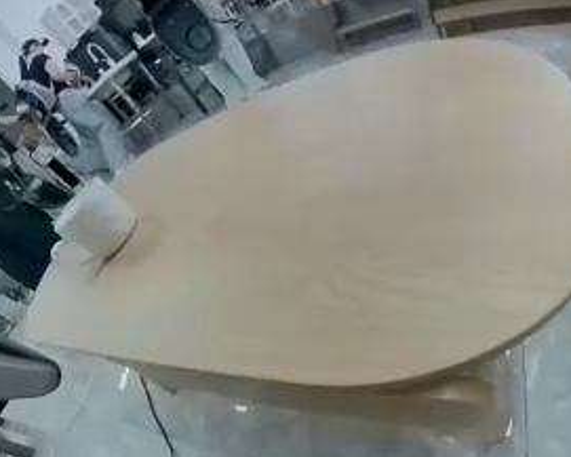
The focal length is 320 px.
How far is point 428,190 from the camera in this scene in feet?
0.72

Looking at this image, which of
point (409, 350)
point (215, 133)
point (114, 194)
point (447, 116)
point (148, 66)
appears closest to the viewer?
point (409, 350)

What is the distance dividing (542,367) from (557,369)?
2.8 centimetres

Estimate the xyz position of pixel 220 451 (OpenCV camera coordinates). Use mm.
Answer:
(-181, 540, 661)

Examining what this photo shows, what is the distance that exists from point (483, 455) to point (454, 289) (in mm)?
471

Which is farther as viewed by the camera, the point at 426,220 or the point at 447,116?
the point at 447,116

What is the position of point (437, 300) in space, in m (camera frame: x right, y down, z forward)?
(0.083, 0.037, 0.160)

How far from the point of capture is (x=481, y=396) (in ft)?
0.44

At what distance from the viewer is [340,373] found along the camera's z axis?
0.16m

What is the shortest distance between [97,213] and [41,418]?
1556 millimetres

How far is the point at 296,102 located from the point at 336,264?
0.33 meters

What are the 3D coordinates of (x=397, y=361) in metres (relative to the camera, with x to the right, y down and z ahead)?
(0.058, 0.067, 0.148)

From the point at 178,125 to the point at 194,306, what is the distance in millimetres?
3342

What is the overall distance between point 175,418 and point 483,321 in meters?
0.94

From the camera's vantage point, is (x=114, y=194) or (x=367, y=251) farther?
(x=114, y=194)

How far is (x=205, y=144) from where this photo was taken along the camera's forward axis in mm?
565

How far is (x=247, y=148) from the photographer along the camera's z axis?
446 millimetres

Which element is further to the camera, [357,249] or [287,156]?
[287,156]

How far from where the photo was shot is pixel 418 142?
26.6cm

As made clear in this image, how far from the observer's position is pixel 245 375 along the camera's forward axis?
7.65 inches

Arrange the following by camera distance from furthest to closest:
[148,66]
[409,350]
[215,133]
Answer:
[148,66]
[215,133]
[409,350]

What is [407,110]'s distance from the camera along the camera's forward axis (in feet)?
1.02

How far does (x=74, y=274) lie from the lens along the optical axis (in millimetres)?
547
